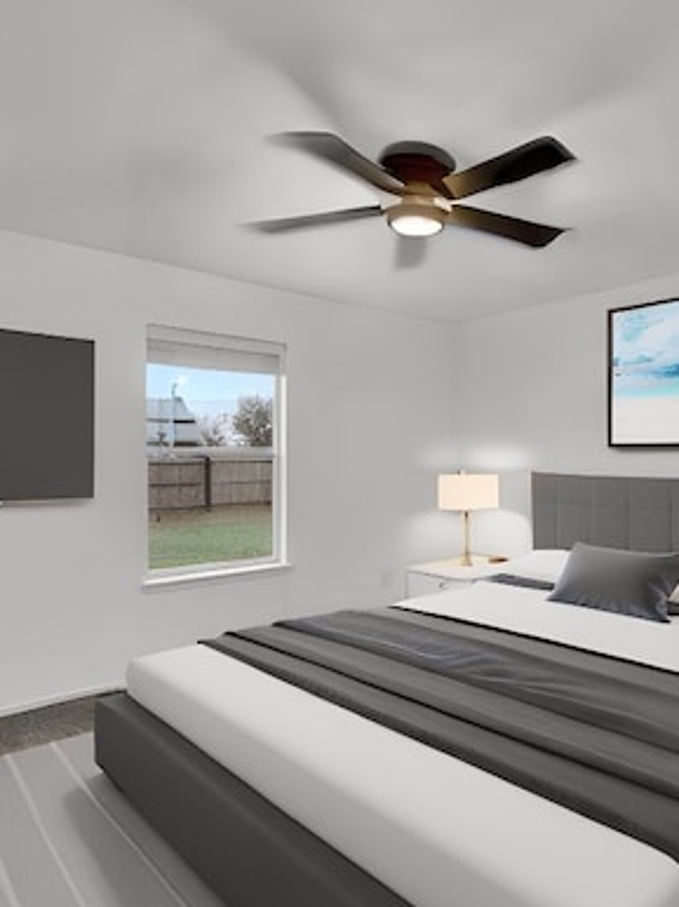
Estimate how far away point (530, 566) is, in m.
4.05
